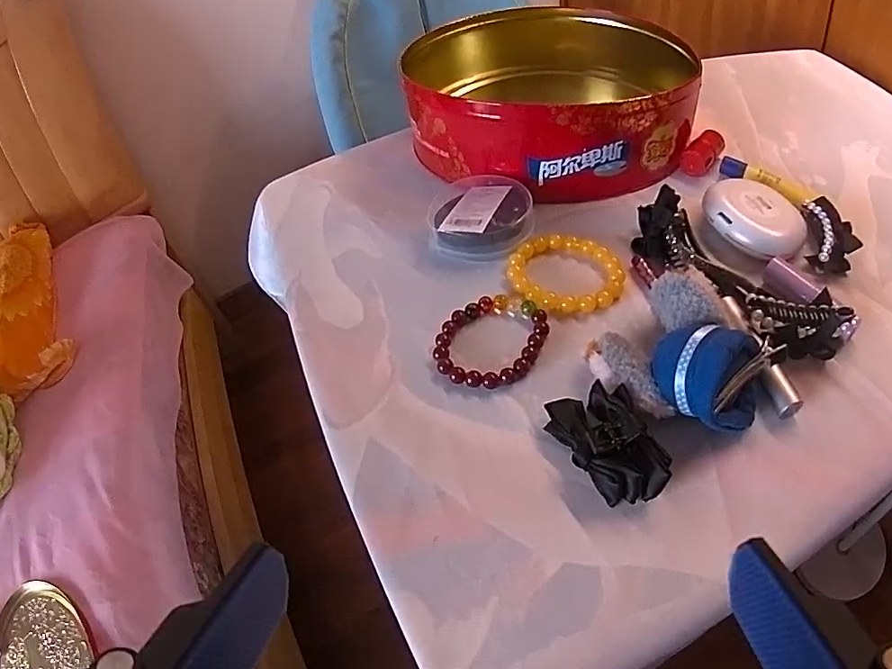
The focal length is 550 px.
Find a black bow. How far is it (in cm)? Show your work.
Pixel: (608, 440)
Endpoints: (576, 466), (644, 422)
Size in the image = sqrt((644 - 576)^2 + (466 - 422)^2) = 81 px
Real size ≈ 4.1 cm
Depth = focal length * real size / size in the image = 550 * 4.1 / 81 = 27.8 cm
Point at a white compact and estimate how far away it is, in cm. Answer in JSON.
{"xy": [748, 212], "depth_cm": 35.4}
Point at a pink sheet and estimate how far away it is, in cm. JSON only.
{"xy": [88, 518], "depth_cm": 52.4}
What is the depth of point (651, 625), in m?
0.238
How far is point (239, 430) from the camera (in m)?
1.175
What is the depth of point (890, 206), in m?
0.400
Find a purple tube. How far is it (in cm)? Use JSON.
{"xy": [788, 282], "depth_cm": 32.9}
